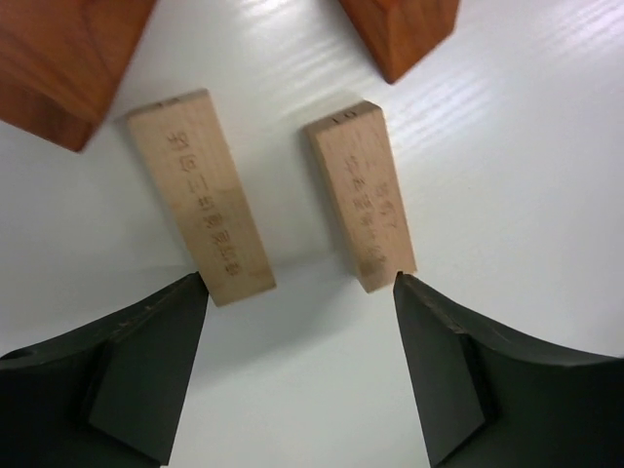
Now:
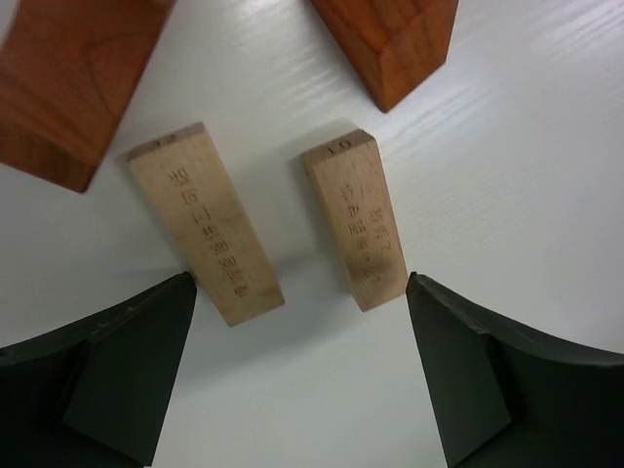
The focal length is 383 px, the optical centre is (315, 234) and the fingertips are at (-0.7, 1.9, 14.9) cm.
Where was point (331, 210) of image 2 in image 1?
[334, 182]
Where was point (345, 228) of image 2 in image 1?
[349, 203]
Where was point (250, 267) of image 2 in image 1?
[243, 244]
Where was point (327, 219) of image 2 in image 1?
[330, 192]
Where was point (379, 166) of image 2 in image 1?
[385, 138]
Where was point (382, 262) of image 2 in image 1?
[388, 241]
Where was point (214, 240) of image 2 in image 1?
[209, 212]
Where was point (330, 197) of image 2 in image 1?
[333, 169]
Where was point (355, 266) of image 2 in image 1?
[359, 244]
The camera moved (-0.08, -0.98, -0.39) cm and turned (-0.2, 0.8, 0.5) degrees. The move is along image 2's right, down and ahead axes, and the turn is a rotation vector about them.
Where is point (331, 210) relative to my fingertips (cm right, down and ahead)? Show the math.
Match in image 1: (334, 182)
Lens distortion: small
Corrected for the turn = (334, 182) rotated by (0.2, -0.8, -0.5) degrees = (328, 181)
Parallax in y = 181 - 210 = -29 px
Pixels from centre = 181 - 234 = -53 px
Depth = (focal length * move down - pixels from centre * move ahead) / parallax = (383 * (-0.98) - (-53) * (-0.39)) / (-29) = (-375.34 - 20.67) / (-29) = -396.01 / (-29) = 13.7 cm
Right of the camera = (x - centre x) * depth / focal length = (331 - 315) * 13.7 / 383 = 0.6 cm
Down from the camera = (y - centre y) * depth / focal length = (210 - 234) * 13.7 / 383 = -0.9 cm
Offset = (right, down, depth) - fingertips = (0.6, -0.9, 13.7) - (-0.7, 1.9, 14.9) = (1.3, -2.8, -1.2) cm
If I closed now, would that point be between the fingertips? no
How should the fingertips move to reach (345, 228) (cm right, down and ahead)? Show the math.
Match in image 1: (349, 203)
Lens distortion: small
Corrected for the turn = (349, 203) rotated by (0.2, -0.8, -0.5) degrees = (343, 201)
Parallax in y = 201 - 228 = -27 px
Pixels from centre = 201 - 234 = -33 px
Depth = (focal length * move down - pixels from centre * move ahead) / parallax = (383 * (-0.98) - (-33) * (-0.39)) / (-27) = (-375.34 - 12.87) / (-27) = -388.21 / (-27) = 14.4 cm
Right of the camera = (x - centre x) * depth / focal length = (345 - 315) * 14.4 / 383 = 1.1 cm
Down from the camera = (y - centre y) * depth / focal length = (228 - 234) * 14.4 / 383 = -0.2 cm
Offset = (right, down, depth) - fingertips = (1.1, -0.2, 14.4) - (-0.7, 1.9, 14.9) = (1.8, -2.1, -0.5) cm
If I closed now, would that point be between the fingertips? maybe
